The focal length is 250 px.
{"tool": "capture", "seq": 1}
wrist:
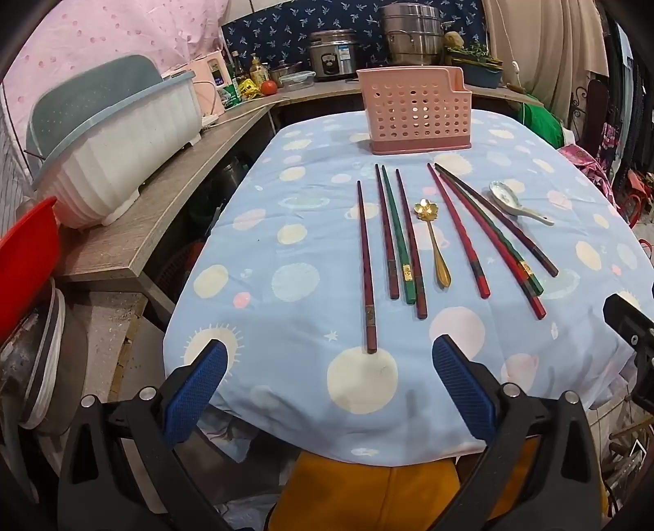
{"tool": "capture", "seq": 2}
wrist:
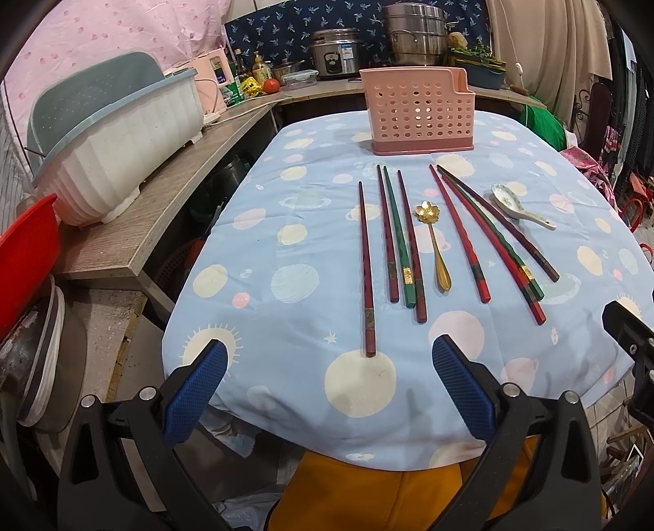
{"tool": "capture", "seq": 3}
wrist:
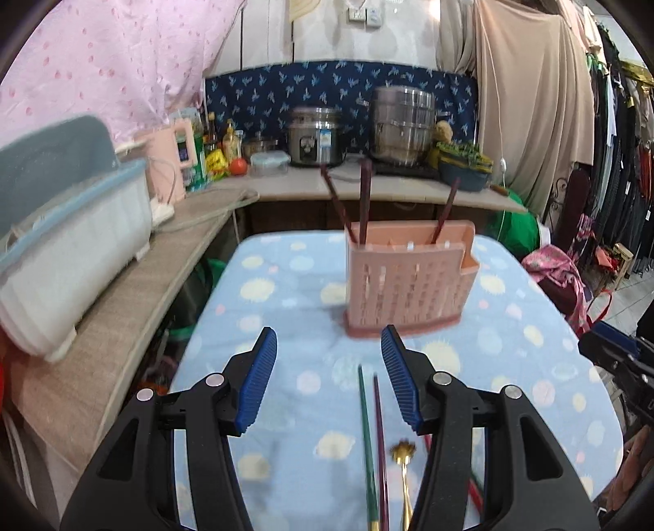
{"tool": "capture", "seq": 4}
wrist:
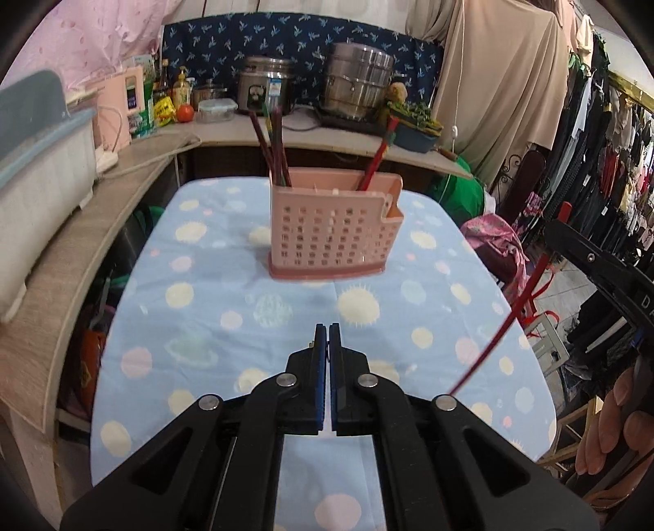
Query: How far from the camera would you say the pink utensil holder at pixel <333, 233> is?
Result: 32.1cm
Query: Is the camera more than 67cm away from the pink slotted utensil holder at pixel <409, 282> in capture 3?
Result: no
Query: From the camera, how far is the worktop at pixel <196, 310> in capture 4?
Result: 30.0cm
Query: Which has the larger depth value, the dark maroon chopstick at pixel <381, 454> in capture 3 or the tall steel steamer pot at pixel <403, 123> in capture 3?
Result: the tall steel steamer pot
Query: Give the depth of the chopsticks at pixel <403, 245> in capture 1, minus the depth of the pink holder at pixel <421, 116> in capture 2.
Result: -8.3cm
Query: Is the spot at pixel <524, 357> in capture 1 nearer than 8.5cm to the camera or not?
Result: no
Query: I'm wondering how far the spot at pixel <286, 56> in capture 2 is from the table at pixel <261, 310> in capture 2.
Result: 146.2cm
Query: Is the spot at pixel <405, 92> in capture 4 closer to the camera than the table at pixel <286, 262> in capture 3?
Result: no
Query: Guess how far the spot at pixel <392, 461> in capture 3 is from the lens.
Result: 19.7cm
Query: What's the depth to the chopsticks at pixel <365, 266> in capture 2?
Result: 23.5cm
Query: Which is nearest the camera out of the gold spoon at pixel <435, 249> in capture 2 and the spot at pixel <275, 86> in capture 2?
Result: the gold spoon at pixel <435, 249> in capture 2
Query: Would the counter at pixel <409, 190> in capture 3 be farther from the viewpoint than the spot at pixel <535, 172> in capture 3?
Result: no
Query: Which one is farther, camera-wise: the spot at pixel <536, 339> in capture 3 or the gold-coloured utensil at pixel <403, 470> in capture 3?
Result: the spot at pixel <536, 339> in capture 3
